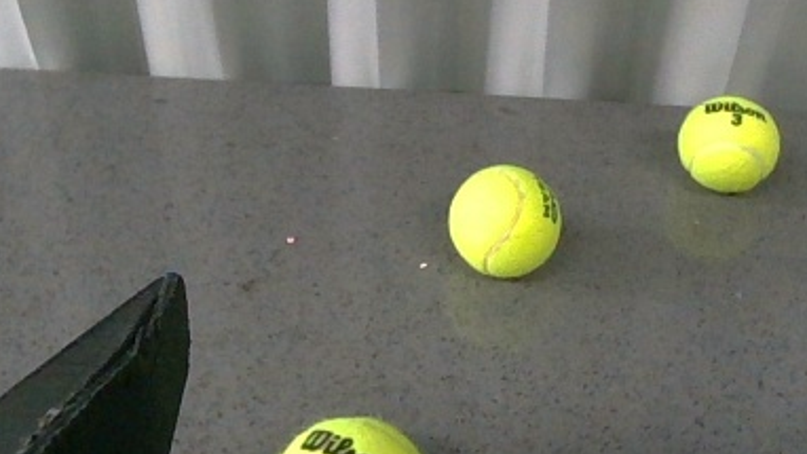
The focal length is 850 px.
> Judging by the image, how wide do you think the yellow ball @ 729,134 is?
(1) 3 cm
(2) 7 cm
(2) 7 cm
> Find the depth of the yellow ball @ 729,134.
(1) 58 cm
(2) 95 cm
(1) 58 cm
